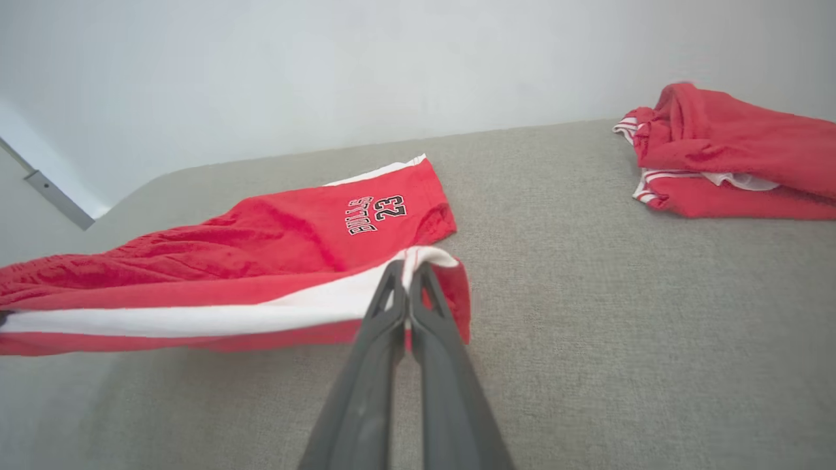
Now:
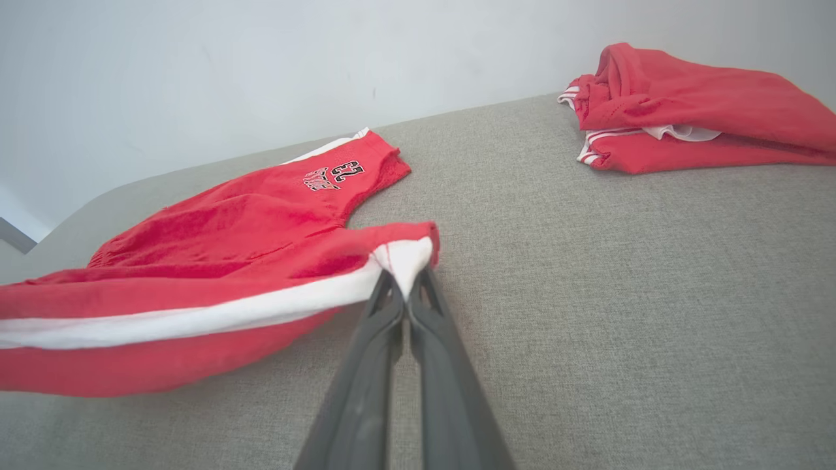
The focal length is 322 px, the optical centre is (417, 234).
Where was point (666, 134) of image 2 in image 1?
[725, 181]
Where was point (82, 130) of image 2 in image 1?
[144, 115]
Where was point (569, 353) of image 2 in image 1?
[618, 389]
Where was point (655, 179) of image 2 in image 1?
[710, 225]
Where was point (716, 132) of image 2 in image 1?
[774, 183]
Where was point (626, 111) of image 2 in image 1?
[687, 155]
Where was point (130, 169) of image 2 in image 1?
[184, 154]
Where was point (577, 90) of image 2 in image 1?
[634, 122]
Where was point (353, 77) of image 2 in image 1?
[406, 86]
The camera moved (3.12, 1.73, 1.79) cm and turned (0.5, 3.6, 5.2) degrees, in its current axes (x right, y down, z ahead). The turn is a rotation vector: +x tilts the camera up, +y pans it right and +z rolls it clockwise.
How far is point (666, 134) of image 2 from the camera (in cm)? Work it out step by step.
In image 1: (725, 181)
Lens distortion: too large to triangulate
Estimated depth ~ 25.8 cm
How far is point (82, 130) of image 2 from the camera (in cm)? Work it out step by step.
In image 1: (144, 115)
Lens distortion: too large to triangulate
Estimated depth ~ 68.0 cm
